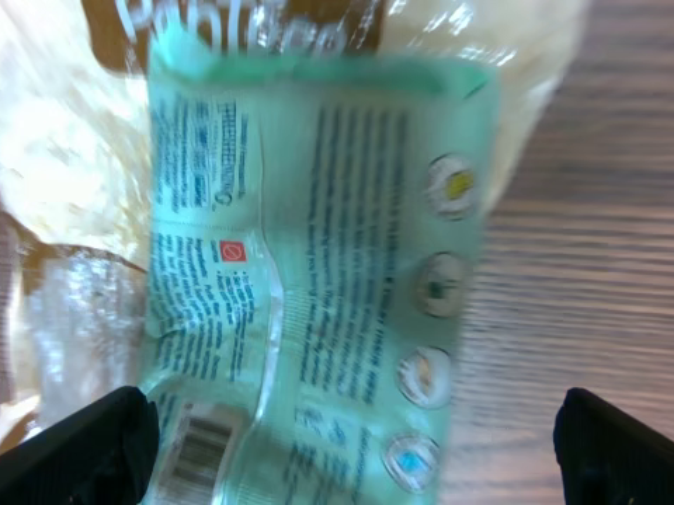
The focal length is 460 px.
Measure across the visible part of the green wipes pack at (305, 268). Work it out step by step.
True span ≈ 6.9 cm
Opposite edges: (150, 265), (470, 272)
Span in pixels = √((470 - 150)² + (272 - 265)²) = 320 px
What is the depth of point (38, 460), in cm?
6.3
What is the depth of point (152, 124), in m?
0.098
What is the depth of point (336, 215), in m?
0.090
